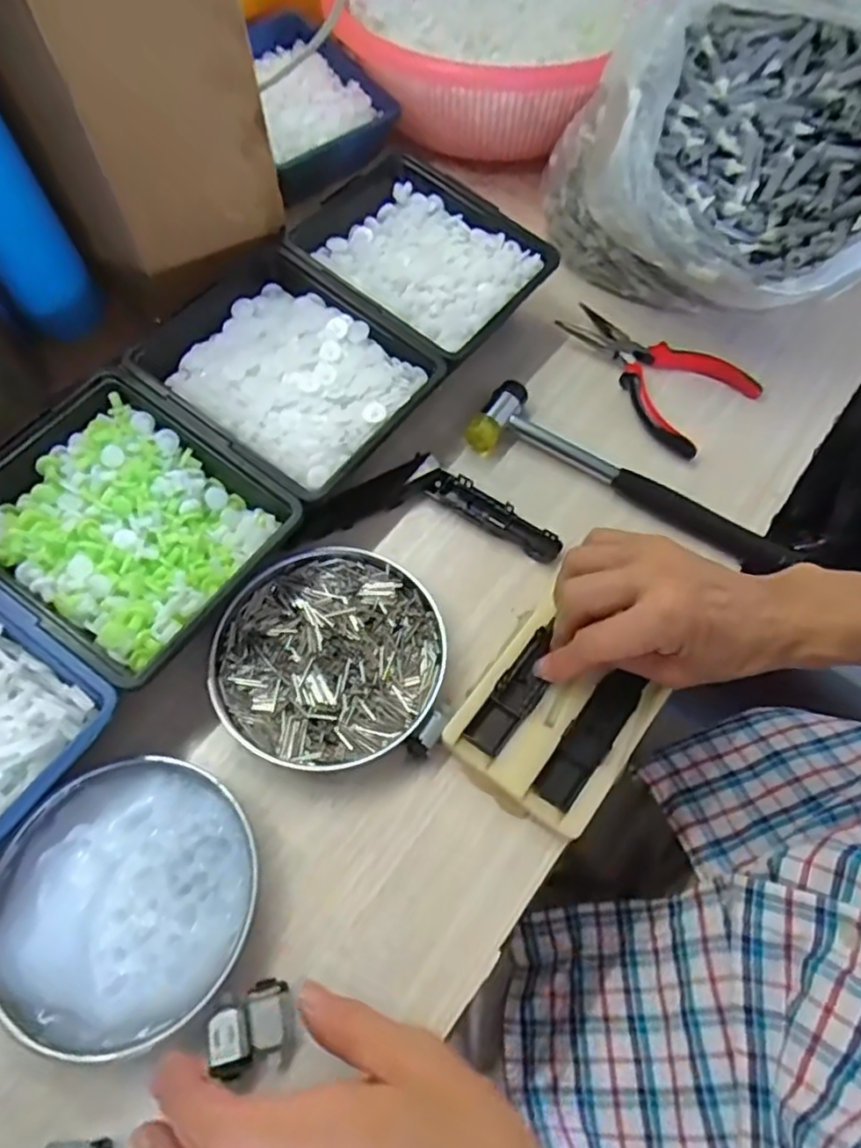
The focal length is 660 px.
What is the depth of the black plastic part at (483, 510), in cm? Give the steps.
Edges: (427, 475), (559, 554)
True size across the line of sight ≈ 10.5 cm
Size in pixels = √((559 − 427)² + (554 − 475)²) = 154 px
Distance = focal length × true size / size in pixels = 660 × 10.5 / 154 = 45.0 cm
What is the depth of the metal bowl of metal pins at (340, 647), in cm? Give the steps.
Edges: (209, 660), (446, 660)
True size across the line of sight ≈ 14.2 cm
Size in pixels = 446 − 209 = 237 px
Distance = focal length × true size / size in pixels = 660 × 14.2 / 237 = 39.5 cm
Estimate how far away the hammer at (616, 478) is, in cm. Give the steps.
Edges: (489, 397), (773, 573)
True size across the line of sight ≈ 23.3 cm
Size in pixels = √((773 − 489)² + (573 − 397)²) = 334 px
Distance = focal length × true size / size in pixels = 660 × 23.3 / 334 = 46.0 cm
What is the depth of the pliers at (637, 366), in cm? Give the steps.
Edges: (557, 320), (685, 460)
True size across the line of sight ≈ 14.6 cm
Size in pixels = √((685 − 557)² + (460 − 320)²) = 190 px
Distance = focal length × true size / size in pixels = 660 × 14.6 / 190 = 50.7 cm
